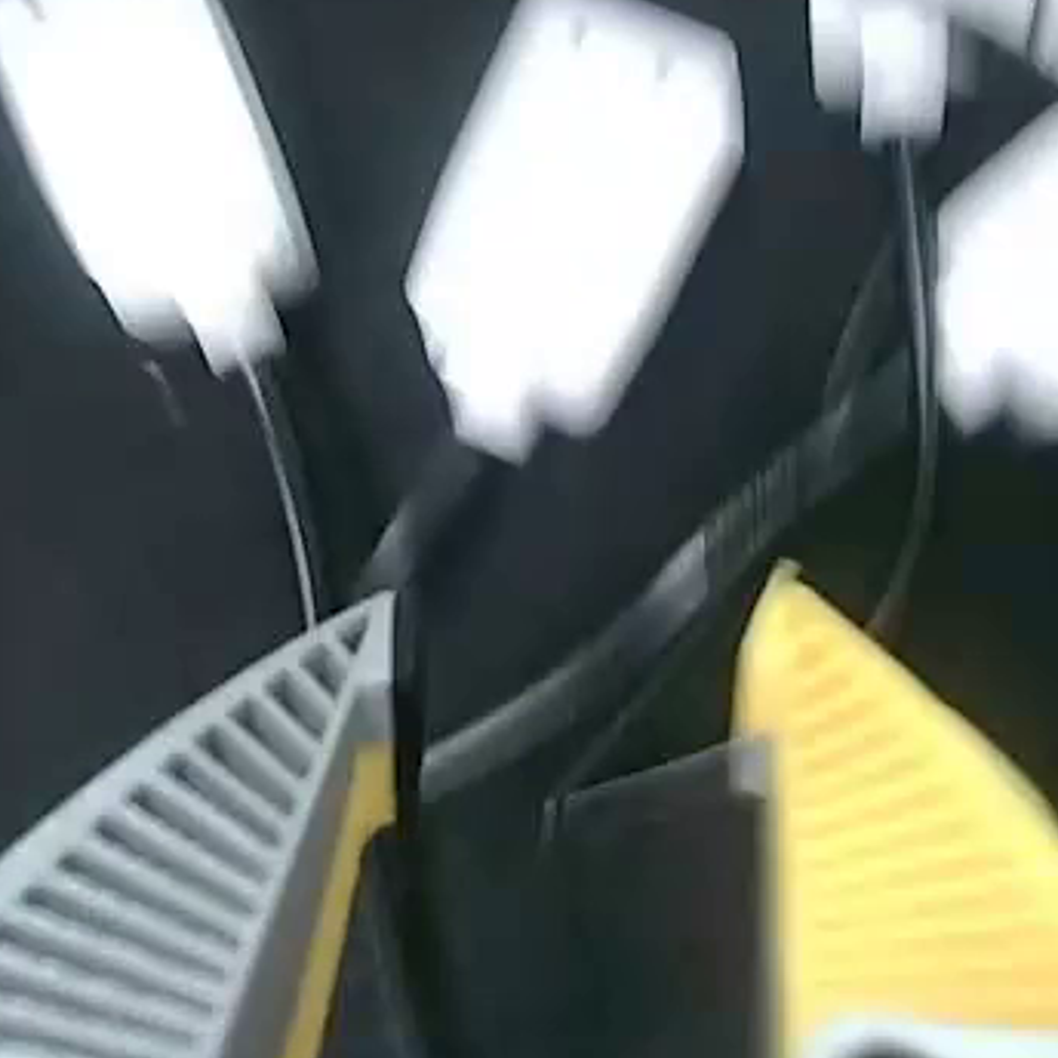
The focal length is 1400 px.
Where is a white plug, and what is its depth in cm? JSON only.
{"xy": [99, 23], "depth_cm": 21.0}
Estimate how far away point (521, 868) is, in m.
0.206
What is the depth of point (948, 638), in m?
0.199
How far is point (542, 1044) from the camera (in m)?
0.207
